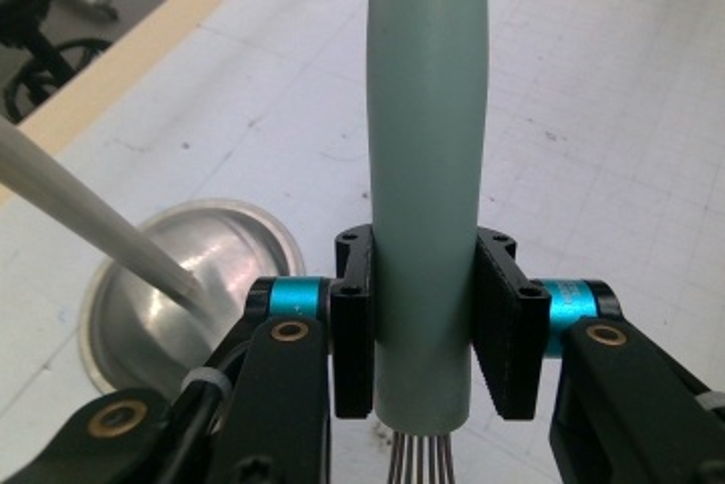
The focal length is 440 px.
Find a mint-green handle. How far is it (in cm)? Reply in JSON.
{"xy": [427, 35], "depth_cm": 7.8}
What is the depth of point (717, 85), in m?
0.34
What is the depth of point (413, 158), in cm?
8.4
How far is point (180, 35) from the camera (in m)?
0.41
